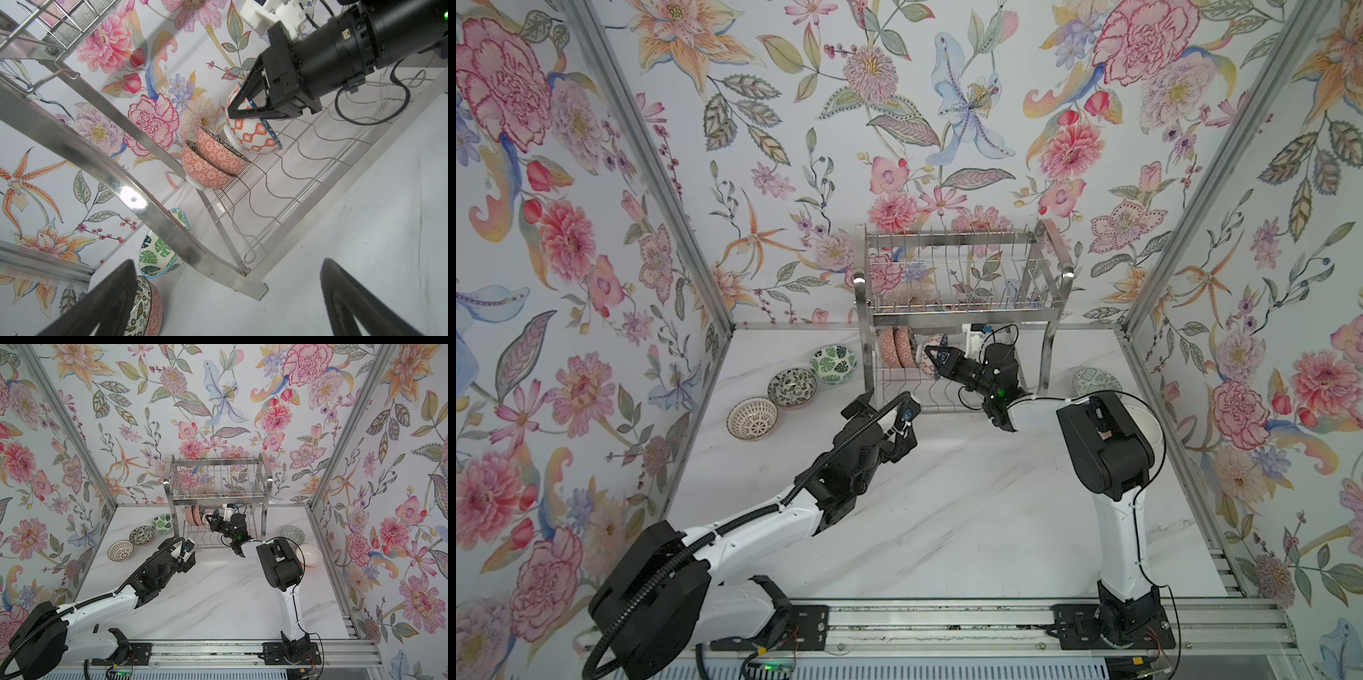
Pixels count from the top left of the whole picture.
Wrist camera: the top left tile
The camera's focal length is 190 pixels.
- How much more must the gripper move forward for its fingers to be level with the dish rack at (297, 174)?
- Depth-wise, along the approach, the dish rack at (297, 174) lies in front of the fingers by 22.5 centimetres.
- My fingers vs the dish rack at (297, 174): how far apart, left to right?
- The arm's lateral step to align the jaws with the dish rack at (297, 174) is 12.0 centimetres right.
